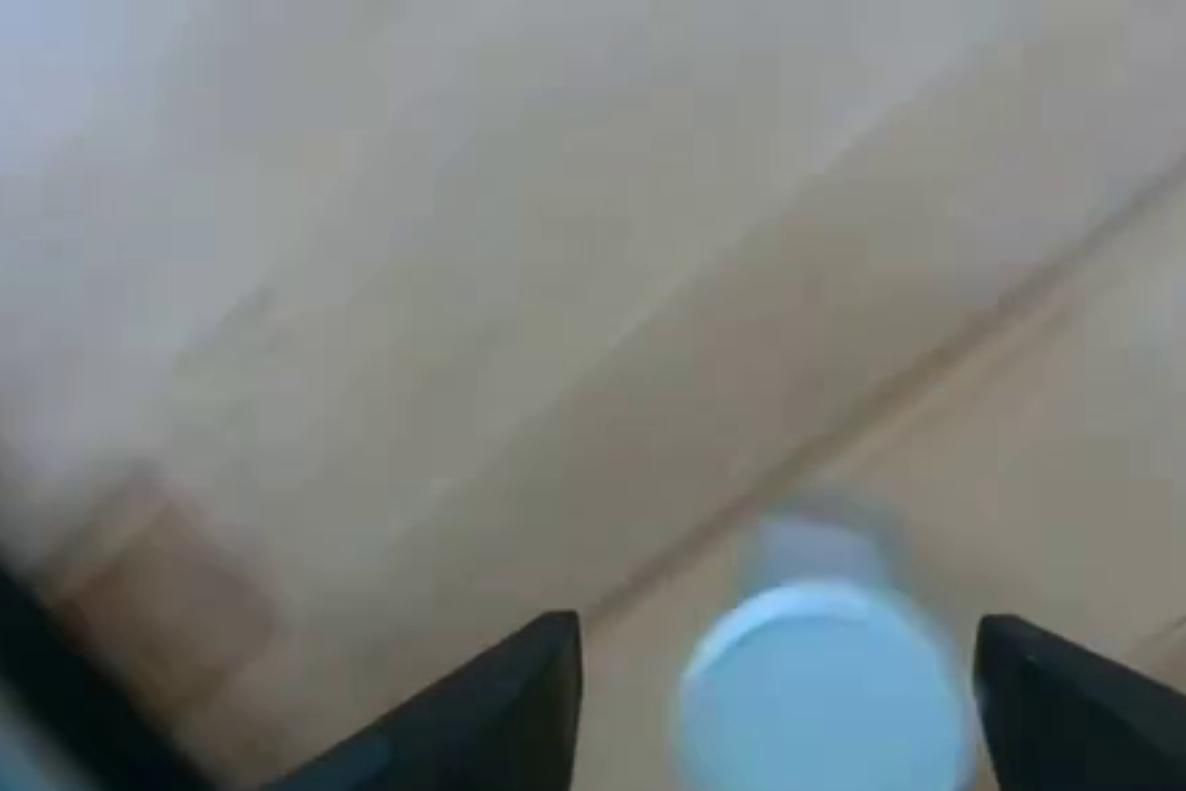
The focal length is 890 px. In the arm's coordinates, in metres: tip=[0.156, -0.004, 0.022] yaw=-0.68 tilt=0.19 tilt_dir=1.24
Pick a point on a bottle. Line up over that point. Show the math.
Bottle: pixel (817, 721)
Where the gripper would land: (782, 653)
Gap right in the image ≈ 0.003 m
Gap up in the image ≈ 0.001 m
Image right, in the arm's axes = (cos(yaw), sin(yaw)) = (cos(-0.68), sin(-0.68)) = (0.778, -0.629)
Image up, in the arm's axes = (-sin(yaw), cos(yaw)) = (0.629, 0.778)
Move = gap right · image right + gap up · image up = 0.003 · (0.778, -0.629) + 0.001 · (0.629, 0.778) = (0.003, -0.001) m
Target = tip + move = (0.156, -0.004) + (0.003, -0.001) = (0.159, -0.005) m
Distance to move = √(0.003² + (-0.001)²) = 0.003 m
Lined up before the move (within 0.02 m)? 0.003 < 0.02, so yes
